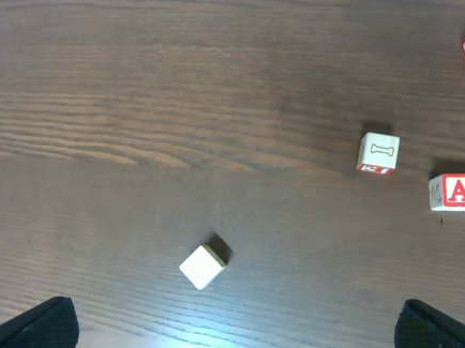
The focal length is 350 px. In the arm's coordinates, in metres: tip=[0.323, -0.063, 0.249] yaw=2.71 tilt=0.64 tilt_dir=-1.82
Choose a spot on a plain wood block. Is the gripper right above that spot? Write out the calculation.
Plain wood block: pixel (203, 266)
Going straight down, the gripper lands at: (264, 270)
Offset right in the image ≈ -0.056 m
Offset up in the image ≈ 0.004 m
Image right, in the arm's axes = (cos(yaw), sin(yaw)) = (cos(2.71), sin(2.71)) = (-0.908, 0.418)
Image up, in the arm's axes = (-sin(yaw), cos(yaw)) = (-0.418, -0.908)
Move = offset right × image right + offset up × image up = -0.056 × (-0.908, 0.418) + 0.004 × (-0.418, -0.908) = (0.049, -0.027) m
Target = tip + move = (0.323, -0.063) + (0.049, -0.027) = (0.372, -0.090) m
Distance to move = √(0.049² + (-0.027)²) = 0.056 m
Lined up (within 0.02 m)? 0.056 ≥ 0.02, so no
